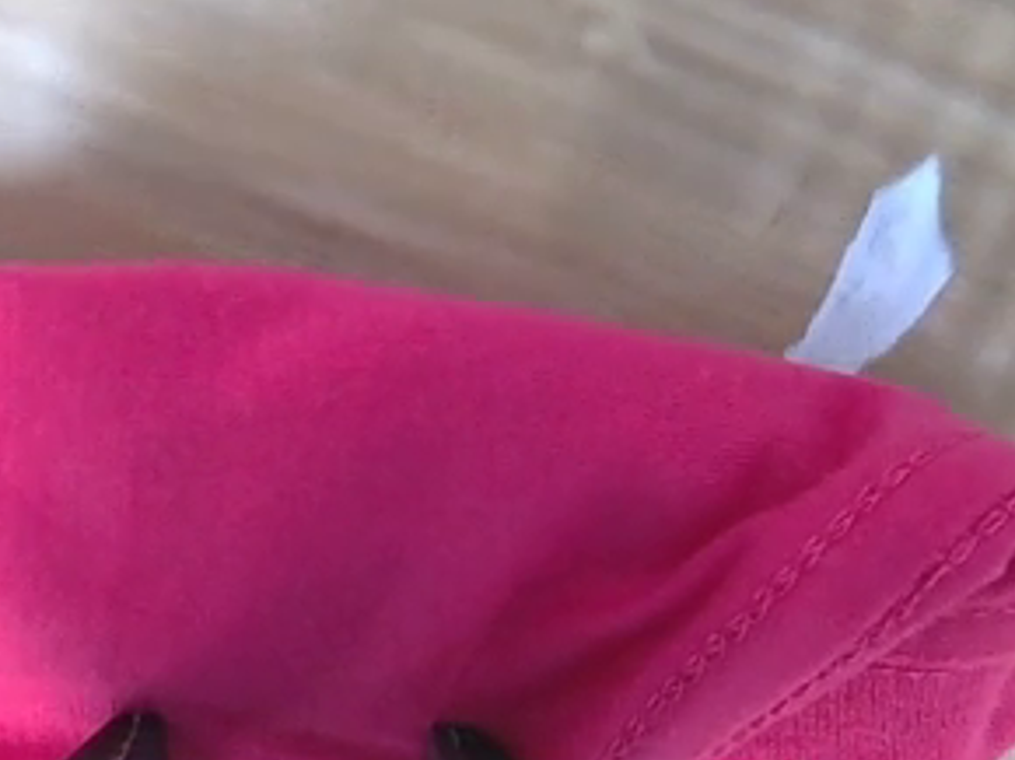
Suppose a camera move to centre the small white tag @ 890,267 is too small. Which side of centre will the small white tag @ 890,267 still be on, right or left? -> right
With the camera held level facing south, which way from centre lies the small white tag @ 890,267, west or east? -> west
